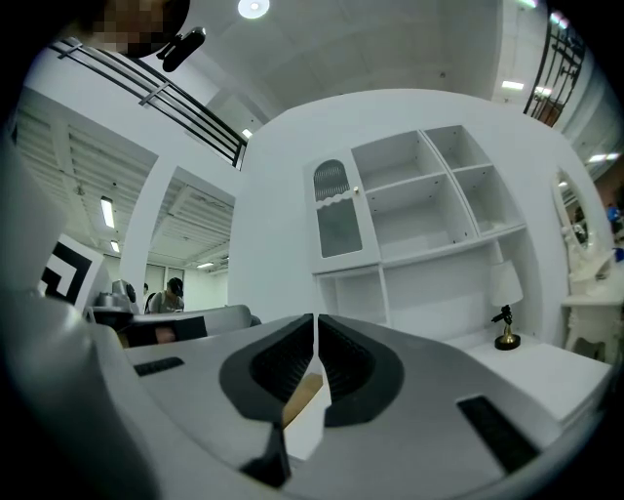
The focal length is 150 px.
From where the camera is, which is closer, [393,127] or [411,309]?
[411,309]

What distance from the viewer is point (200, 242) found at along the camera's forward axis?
11.424 feet

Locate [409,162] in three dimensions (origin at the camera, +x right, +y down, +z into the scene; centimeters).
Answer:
(62.3, -53.6, 78.5)

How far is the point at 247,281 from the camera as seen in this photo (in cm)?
124.0

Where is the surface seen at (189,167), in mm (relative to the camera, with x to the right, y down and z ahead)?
(-1307, -821, 1179)

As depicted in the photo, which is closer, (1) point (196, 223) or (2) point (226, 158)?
(2) point (226, 158)

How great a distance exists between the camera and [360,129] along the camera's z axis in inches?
41.13

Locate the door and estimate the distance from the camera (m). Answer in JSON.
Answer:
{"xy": [336, 220], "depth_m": 0.660}

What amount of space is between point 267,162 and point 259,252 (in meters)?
1.07

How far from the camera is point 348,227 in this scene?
0.63 metres

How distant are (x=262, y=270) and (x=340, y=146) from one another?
1.22 metres

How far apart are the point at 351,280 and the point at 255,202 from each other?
120.8cm

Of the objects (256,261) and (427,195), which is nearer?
(427,195)

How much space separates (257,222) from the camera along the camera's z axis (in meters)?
1.34

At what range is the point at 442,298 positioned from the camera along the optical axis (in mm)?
582

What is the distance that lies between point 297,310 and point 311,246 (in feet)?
1.69

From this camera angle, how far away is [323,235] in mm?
671

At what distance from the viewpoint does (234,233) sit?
1508mm
